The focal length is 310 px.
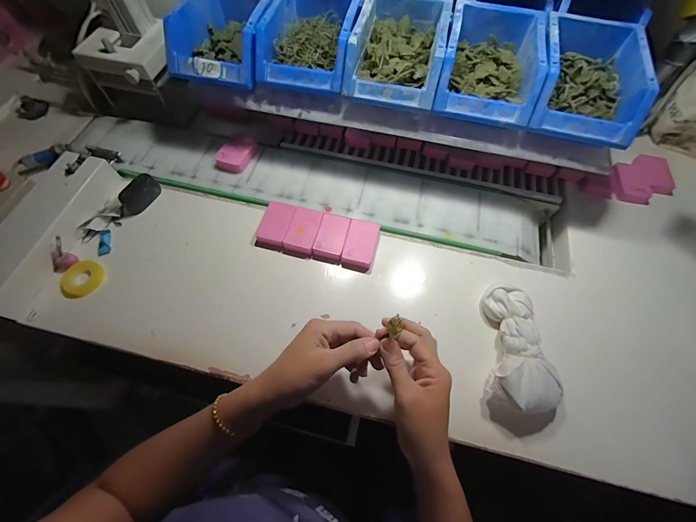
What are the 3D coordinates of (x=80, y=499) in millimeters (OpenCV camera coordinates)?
(-244, 217, 281)

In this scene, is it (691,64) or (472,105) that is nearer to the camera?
(472,105)

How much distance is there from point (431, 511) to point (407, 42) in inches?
22.87

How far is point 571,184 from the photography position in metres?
0.54

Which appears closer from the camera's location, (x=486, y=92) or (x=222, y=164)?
(x=486, y=92)

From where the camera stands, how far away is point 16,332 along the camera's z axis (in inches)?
22.43

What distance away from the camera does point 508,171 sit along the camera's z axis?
0.55 metres

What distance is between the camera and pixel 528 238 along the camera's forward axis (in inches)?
19.14

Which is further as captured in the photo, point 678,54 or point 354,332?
point 678,54

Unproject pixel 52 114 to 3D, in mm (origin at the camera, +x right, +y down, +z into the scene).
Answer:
(-590, -293, 616)

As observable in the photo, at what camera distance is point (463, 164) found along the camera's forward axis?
21.07 inches

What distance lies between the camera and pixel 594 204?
519 mm

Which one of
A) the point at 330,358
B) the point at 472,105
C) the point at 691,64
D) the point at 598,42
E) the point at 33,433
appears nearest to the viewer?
the point at 330,358

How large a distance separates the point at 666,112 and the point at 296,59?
63.9 centimetres

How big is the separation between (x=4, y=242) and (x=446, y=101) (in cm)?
63.8

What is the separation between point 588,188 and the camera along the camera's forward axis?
52.3 centimetres

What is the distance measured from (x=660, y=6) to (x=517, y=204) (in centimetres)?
45.4

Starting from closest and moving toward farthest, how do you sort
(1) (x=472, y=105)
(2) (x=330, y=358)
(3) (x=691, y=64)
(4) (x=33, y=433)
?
1. (2) (x=330, y=358)
2. (1) (x=472, y=105)
3. (3) (x=691, y=64)
4. (4) (x=33, y=433)

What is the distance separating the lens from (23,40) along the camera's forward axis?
70.8cm

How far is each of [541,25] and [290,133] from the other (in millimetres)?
409

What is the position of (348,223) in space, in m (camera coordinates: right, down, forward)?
(0.000, -0.056, 0.469)

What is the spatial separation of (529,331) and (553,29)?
402mm

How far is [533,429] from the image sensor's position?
0.37 metres
